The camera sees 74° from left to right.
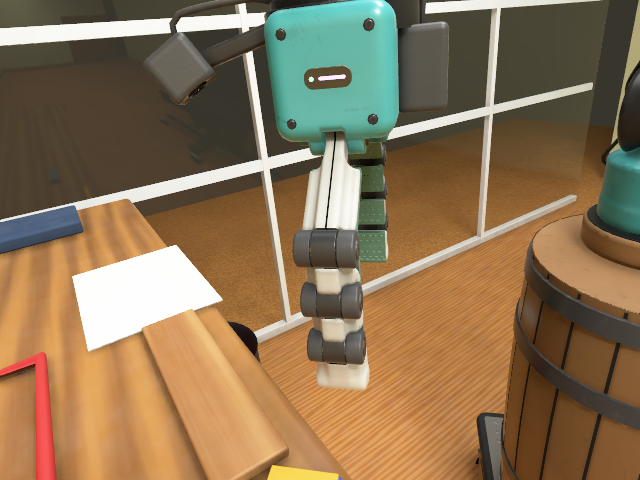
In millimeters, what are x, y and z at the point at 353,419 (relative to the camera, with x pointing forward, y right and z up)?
(1327, 104, -557)

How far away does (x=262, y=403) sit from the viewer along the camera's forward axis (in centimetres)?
43.5

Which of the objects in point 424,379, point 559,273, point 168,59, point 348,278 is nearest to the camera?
point 348,278

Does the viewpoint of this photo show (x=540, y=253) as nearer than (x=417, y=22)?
No

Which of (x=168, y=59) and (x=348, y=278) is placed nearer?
(x=348, y=278)

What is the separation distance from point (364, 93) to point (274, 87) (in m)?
0.037

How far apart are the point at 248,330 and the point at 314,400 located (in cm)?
35.2

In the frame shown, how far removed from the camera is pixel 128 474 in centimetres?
37.5

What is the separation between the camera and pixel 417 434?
1255mm

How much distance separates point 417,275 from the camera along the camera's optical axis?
2079mm

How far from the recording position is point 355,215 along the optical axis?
0.558 ft

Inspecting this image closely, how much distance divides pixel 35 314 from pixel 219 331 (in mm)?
305

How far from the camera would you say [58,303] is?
66.0 centimetres

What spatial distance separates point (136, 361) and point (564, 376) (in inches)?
22.73

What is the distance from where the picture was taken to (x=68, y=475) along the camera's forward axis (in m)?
0.379

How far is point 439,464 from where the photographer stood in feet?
3.813

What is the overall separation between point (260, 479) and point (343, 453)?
0.962 m

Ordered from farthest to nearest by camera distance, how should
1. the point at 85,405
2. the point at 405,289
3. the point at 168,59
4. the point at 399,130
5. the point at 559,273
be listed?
the point at 405,289 → the point at 399,130 → the point at 559,273 → the point at 85,405 → the point at 168,59

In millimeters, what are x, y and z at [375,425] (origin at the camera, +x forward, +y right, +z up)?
(1298, 169, -564)

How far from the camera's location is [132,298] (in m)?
0.645

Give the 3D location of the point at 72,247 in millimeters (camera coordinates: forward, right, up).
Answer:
(862, -499, -15)

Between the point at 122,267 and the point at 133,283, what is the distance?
76 millimetres

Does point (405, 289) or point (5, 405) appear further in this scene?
point (405, 289)
